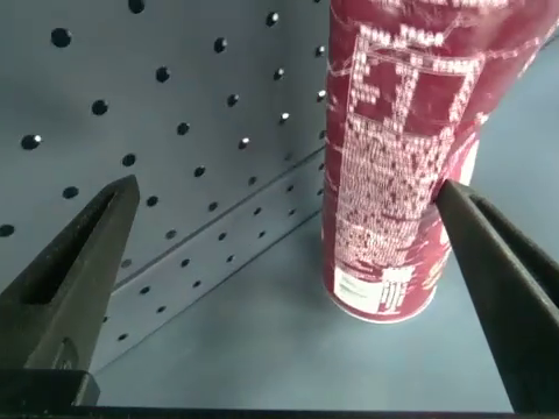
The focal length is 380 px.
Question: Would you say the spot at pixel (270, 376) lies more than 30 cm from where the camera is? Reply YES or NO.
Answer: NO.

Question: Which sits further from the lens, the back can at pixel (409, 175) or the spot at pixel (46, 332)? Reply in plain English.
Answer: The back can at pixel (409, 175) is the farther one.

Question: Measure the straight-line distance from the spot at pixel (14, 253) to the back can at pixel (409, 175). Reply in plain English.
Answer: My estimate is 14.9 cm.

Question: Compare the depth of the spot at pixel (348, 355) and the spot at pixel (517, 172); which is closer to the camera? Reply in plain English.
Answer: That would be the spot at pixel (348, 355).

